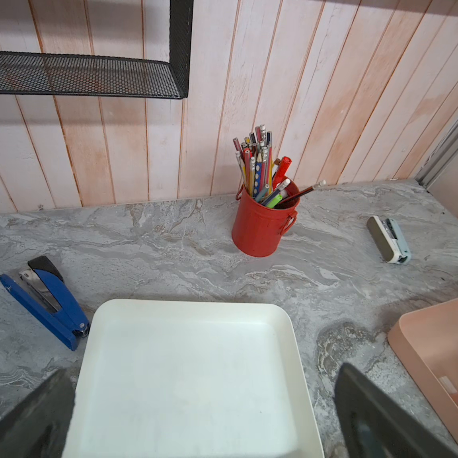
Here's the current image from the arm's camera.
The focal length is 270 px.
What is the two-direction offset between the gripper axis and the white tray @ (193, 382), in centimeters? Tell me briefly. Move the gripper 1.3cm left and 23.2cm down.
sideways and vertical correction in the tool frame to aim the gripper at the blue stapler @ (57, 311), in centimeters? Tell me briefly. Shift 19.7cm left and 17.2cm down.
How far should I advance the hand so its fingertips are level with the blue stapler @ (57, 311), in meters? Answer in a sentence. To be level with the blue stapler @ (57, 311), the gripper must still advance 0.210m.
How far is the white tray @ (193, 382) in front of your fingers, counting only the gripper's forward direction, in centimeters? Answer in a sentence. To be level with the white tray @ (193, 382), the gripper must still advance 15.6cm.
